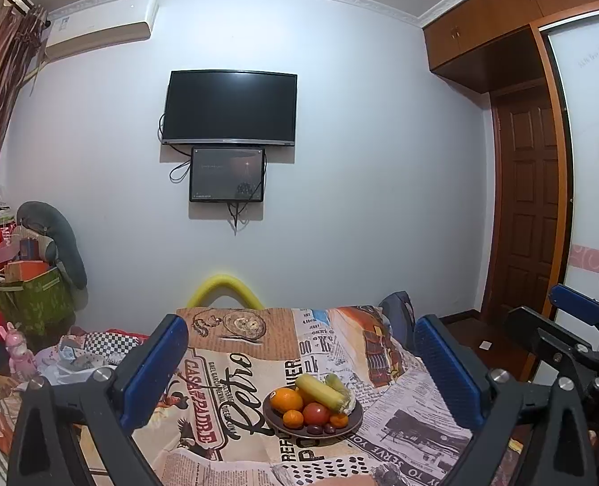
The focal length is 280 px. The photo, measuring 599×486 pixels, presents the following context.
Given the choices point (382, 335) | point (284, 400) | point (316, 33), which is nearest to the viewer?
point (284, 400)

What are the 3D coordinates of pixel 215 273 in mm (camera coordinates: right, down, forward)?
(-469, 173, 1482)

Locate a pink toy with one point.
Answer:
(18, 350)

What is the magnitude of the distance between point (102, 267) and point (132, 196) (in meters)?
0.458

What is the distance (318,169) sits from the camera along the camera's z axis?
1.537 m

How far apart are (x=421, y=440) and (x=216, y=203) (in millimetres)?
1379

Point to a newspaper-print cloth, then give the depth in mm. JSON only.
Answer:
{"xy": [221, 455], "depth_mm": 339}

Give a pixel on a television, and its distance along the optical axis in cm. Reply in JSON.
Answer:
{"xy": [230, 107], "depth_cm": 129.6}

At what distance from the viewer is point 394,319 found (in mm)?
1568

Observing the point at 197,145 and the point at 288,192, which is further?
the point at 288,192

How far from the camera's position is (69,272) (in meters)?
1.135

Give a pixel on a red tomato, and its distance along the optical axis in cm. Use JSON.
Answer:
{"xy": [316, 413], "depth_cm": 41.8}

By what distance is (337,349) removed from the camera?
0.691 meters

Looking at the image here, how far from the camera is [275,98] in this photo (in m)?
1.347

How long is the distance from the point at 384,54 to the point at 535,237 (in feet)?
5.620

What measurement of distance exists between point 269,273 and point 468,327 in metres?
1.703

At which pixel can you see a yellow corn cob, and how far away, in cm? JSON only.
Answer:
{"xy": [323, 392], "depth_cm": 44.0}

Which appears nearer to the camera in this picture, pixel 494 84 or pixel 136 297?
pixel 136 297

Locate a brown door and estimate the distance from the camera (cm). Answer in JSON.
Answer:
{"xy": [525, 218], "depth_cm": 154.2}

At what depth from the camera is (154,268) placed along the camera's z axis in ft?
4.549

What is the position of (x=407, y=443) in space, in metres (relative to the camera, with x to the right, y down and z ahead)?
(0.190, 0.358, 0.364)

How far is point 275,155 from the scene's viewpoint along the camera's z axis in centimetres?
146.4

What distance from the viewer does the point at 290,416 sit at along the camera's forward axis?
0.410 meters
